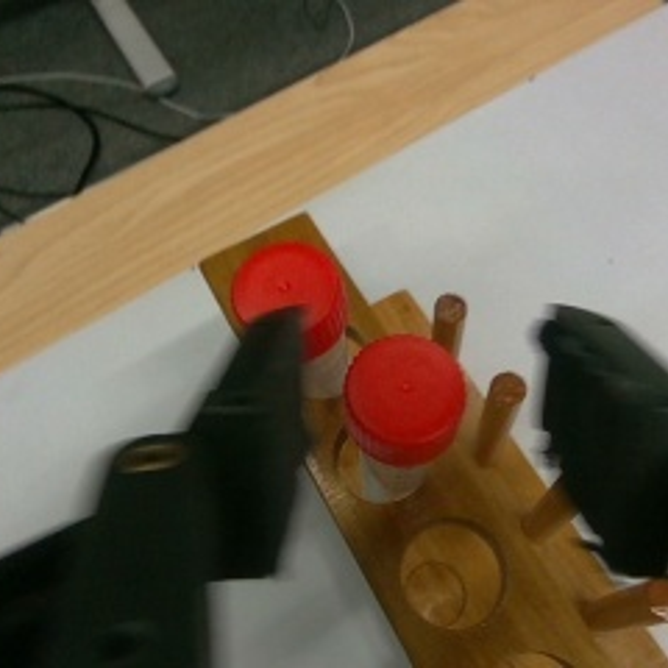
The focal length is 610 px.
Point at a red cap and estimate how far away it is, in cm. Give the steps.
Position in the image: (404, 379)
Edges: (406, 335), (406, 466)
Size in pixels = 466 - 335 = 131 px
True size ~ 2.2 cm
Depth = focal length * true size / size in pixels = 610 * 2.2 / 131 = 10.2 cm
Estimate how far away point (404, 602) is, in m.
0.126
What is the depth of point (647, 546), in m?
0.077
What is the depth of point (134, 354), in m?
0.257
